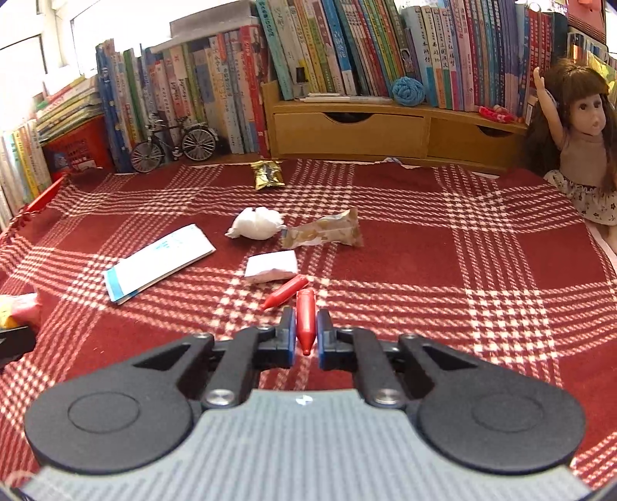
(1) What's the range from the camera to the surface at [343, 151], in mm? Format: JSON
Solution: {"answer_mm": 431}
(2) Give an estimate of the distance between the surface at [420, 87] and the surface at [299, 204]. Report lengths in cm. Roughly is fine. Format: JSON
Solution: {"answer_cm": 26}
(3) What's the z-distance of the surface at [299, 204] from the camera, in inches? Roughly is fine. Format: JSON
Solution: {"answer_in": 13}
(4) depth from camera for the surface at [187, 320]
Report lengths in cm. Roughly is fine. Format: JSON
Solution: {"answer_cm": 22}
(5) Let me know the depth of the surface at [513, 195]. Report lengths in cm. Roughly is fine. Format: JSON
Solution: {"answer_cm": 30}
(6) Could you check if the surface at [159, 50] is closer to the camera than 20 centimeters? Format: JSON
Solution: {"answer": false}
